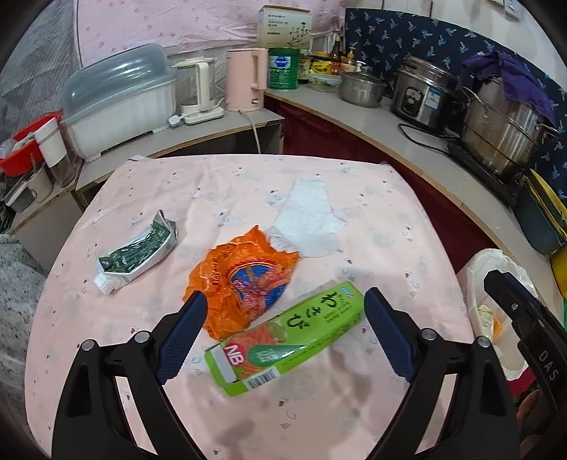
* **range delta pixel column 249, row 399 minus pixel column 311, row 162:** -26.3 centimetres
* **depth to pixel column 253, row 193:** 34.8 centimetres
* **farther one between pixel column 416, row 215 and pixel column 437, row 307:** Pixel column 416, row 215
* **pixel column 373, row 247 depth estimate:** 28.6 centimetres
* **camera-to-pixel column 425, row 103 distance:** 53.3 centimetres
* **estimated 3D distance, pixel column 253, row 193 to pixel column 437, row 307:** 32.4 centimetres
